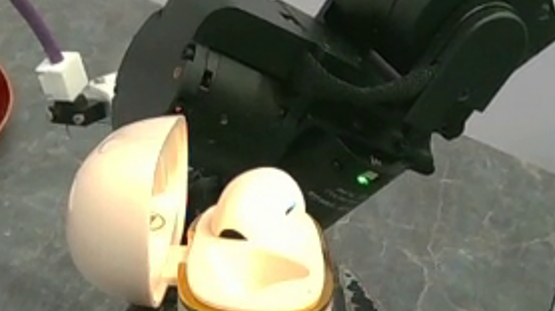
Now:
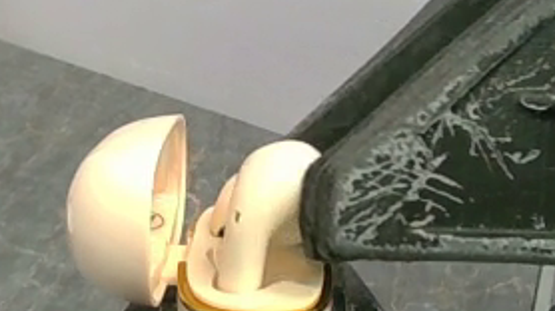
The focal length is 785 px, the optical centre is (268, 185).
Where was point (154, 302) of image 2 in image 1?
on the gripper
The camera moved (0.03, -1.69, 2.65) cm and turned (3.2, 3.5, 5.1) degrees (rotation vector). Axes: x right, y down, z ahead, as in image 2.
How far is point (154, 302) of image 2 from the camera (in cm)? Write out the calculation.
Match in image 1: it moves with the camera, so can't triangulate
Estimated depth ≈ 11.6 cm
